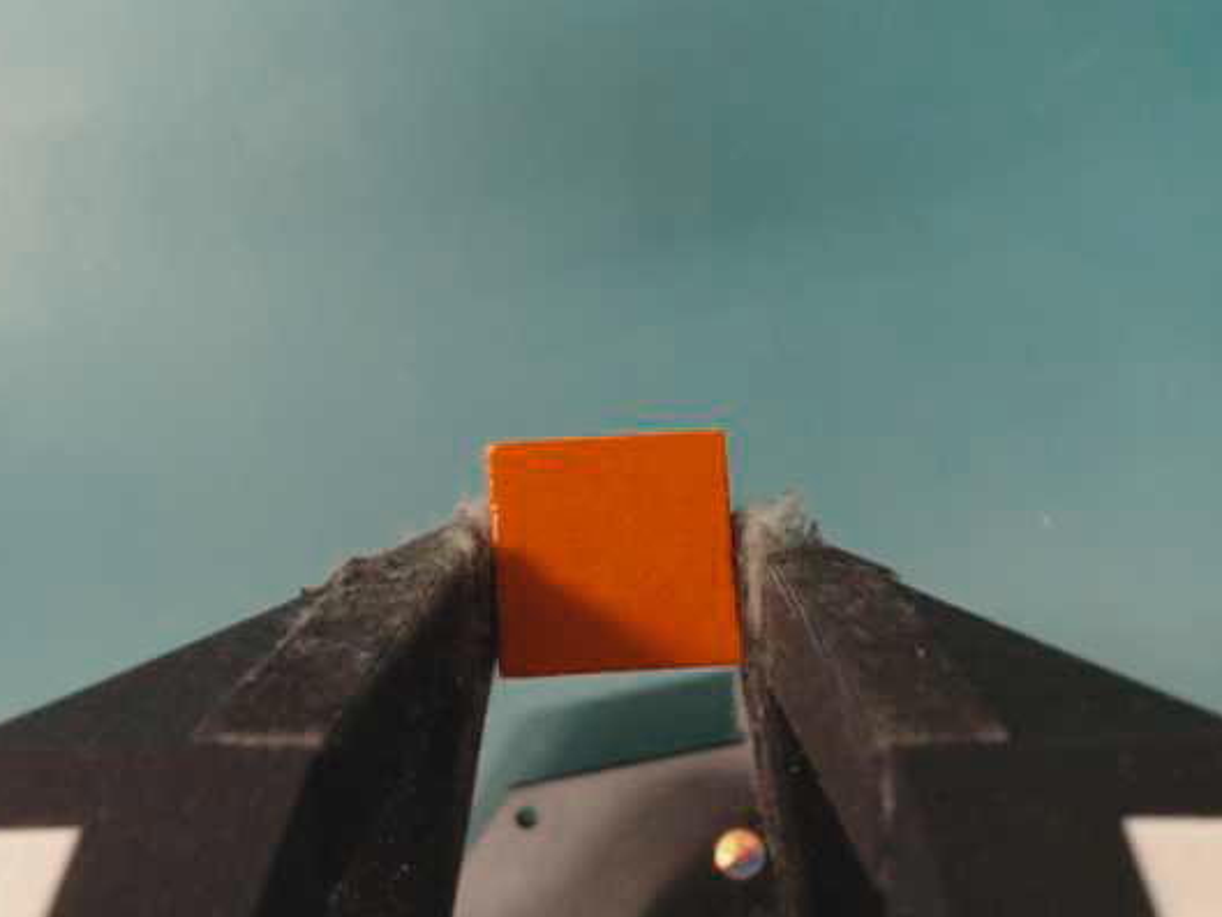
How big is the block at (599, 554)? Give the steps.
Real span ~ 2.5 cm
Endpoints: (496, 561), (731, 547)
Span in pixels = sqrt((731 - 496)**2 + (561 - 547)**2) = 235 px
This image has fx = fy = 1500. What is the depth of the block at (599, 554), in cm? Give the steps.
Distance = focal length * real span / span in pixels = 1500 * 2.5 / 235 = 16.0 cm
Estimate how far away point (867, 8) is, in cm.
35.6
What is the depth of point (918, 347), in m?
0.351
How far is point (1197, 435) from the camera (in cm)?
34.5
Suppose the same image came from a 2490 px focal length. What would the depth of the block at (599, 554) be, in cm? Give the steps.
Distance = focal length * real span / span in pixels = 2490 * 2.5 / 235 = 26.5 cm
